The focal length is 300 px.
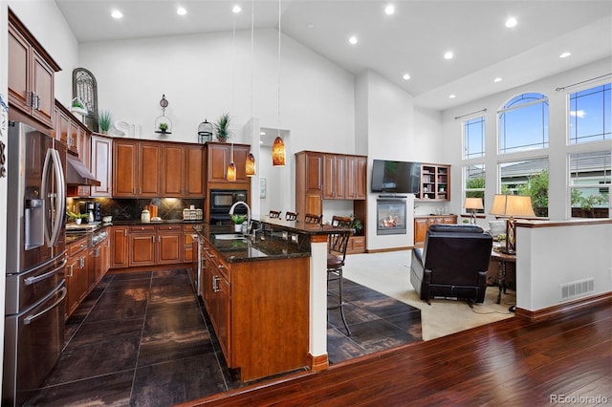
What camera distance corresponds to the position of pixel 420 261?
13.0ft

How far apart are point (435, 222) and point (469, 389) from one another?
7.54 meters

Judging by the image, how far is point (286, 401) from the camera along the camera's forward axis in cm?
196

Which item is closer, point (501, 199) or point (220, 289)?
point (220, 289)

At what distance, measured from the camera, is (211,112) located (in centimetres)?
657

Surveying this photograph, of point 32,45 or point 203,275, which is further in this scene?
point 203,275

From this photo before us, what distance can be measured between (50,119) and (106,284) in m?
2.85

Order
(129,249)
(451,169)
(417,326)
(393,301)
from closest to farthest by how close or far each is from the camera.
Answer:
1. (417,326)
2. (393,301)
3. (129,249)
4. (451,169)

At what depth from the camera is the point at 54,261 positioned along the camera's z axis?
232 centimetres

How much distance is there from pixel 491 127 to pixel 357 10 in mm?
5195

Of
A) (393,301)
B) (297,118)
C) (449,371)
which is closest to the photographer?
(449,371)

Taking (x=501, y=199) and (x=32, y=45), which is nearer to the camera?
(x=32, y=45)

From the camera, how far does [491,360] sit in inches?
97.0

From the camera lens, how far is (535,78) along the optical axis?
7.25m

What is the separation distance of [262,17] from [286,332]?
21.8 ft

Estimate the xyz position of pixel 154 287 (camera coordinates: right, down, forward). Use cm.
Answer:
(-232, 128, 459)

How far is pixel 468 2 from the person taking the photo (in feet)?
16.8

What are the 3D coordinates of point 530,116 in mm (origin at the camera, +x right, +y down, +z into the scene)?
(5694, -2222, 7602)

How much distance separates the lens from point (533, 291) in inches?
131

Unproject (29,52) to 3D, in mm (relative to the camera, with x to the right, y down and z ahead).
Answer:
(-2214, -1212, 2395)

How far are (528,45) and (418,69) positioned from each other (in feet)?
7.15

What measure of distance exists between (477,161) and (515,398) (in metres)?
8.15

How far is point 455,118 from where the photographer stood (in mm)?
9461
